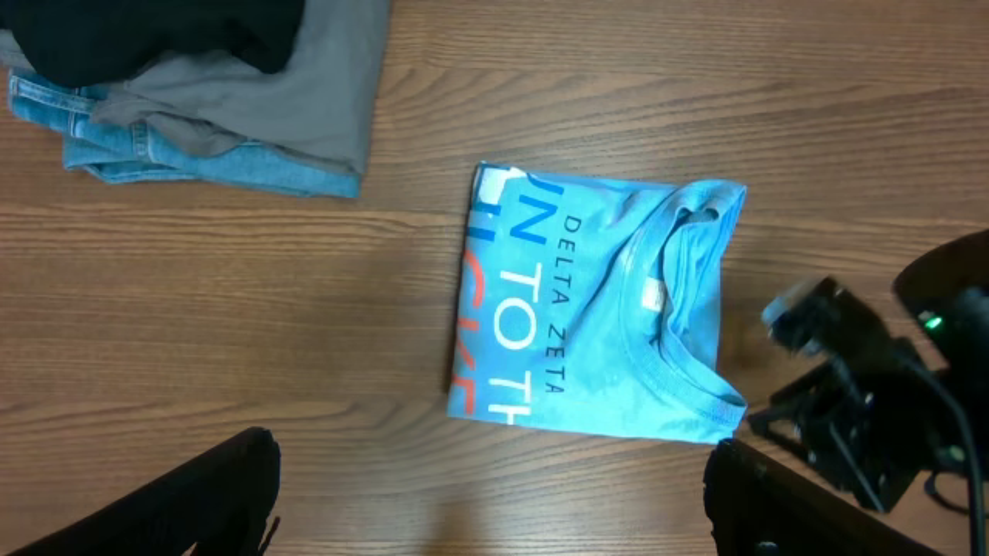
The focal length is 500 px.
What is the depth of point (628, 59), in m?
0.433
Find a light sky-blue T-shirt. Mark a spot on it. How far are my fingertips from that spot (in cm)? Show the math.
Where the fingertips would meet: pixel (491, 457), depth ~ 9.5 cm
Light sky-blue T-shirt: pixel (589, 314), depth ~ 39.3 cm
Ahead = object depth - fingertip depth = 39.3 - 9.5 = 29.8 cm
Right of the fingertips ~ 7.3 cm
Down from the fingertips ~ -0.7 cm
Distance = sqrt(ahead**2 + right**2 + down**2) = sqrt(29.8**2 + 7.3**2 + (-0.7)**2) = 30.7 cm
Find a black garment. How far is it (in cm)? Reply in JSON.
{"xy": [90, 40], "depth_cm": 30.2}
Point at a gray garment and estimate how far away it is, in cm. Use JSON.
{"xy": [201, 98], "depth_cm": 34.1}
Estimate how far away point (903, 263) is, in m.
0.452
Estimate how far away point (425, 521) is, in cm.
43.1
